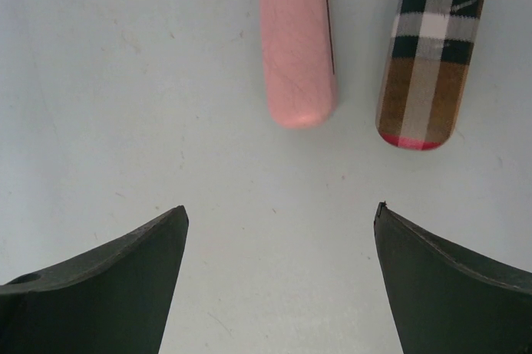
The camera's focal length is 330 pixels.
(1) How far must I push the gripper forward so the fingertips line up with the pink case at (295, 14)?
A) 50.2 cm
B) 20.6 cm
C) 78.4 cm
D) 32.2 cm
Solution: B
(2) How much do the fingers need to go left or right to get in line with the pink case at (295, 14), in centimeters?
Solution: Right 1.2 cm
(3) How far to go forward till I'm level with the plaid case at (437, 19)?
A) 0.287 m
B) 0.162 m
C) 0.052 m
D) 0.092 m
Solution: B
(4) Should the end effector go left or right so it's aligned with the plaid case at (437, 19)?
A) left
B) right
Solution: B
